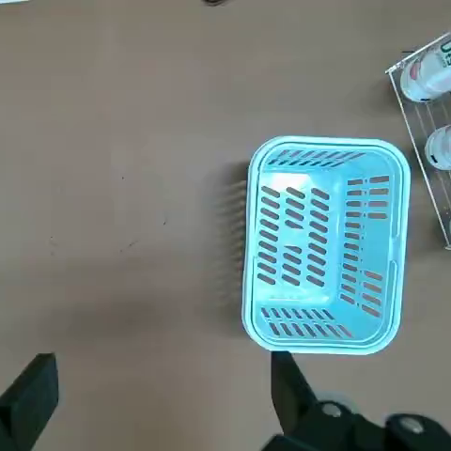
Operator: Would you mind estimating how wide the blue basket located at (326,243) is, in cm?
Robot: 20.5 cm
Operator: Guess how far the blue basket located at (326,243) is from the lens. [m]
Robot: I'd estimate 0.603 m.
